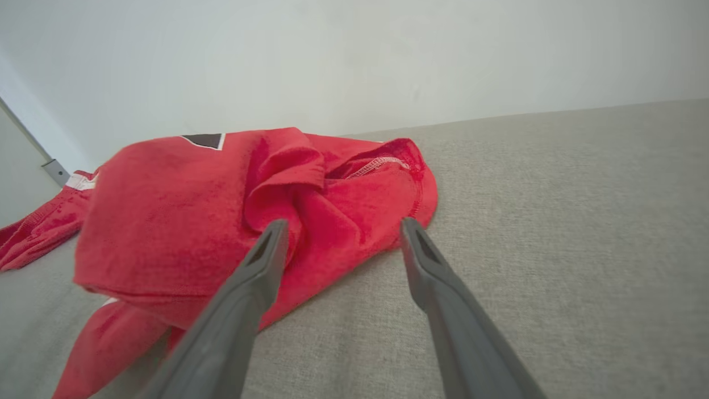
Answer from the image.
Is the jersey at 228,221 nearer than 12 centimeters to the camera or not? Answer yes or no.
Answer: No
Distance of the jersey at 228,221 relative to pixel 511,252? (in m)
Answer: I get 0.168 meters.
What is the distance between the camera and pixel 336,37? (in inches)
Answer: It's 20.4 inches away.
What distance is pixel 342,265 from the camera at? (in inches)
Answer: 6.8 inches.
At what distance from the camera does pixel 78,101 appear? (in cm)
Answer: The depth is 78.9 centimeters.
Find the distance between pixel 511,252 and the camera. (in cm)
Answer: Approximately 16.9 centimeters.
